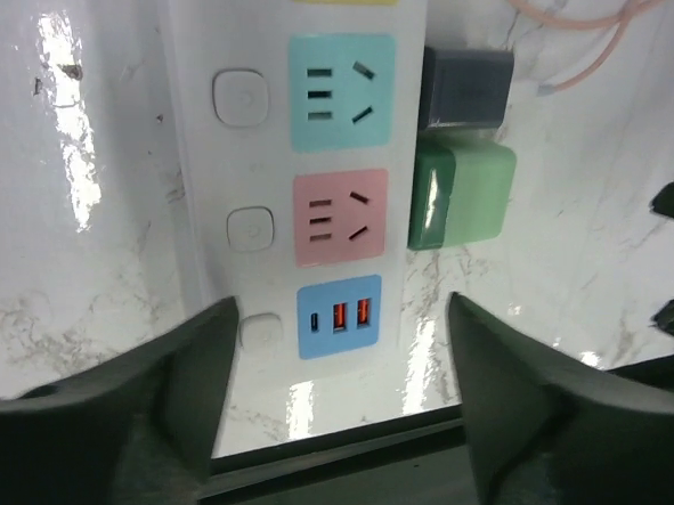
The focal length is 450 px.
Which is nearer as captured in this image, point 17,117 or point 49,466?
point 49,466

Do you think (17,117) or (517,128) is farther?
(517,128)

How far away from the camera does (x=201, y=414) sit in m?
0.113

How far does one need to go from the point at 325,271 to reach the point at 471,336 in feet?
0.203

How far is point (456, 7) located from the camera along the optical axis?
0.553 feet

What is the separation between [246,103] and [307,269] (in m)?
0.061

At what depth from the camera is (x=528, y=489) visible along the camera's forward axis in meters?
0.084

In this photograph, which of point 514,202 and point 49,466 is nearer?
point 49,466

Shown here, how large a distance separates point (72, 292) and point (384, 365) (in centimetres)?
15.1

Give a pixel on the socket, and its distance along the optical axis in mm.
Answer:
[318, 165], 146 mm

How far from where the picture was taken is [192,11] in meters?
0.117

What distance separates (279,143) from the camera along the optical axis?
139 mm

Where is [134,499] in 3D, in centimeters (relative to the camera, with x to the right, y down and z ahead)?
(-3.6, 4.3, 7.8)

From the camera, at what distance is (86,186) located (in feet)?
0.508

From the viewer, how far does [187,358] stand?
0.104 metres

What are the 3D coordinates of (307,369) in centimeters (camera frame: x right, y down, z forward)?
(-1.2, 4.8, 18.2)

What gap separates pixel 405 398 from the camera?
25.8 cm

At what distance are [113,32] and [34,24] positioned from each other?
0.81 inches
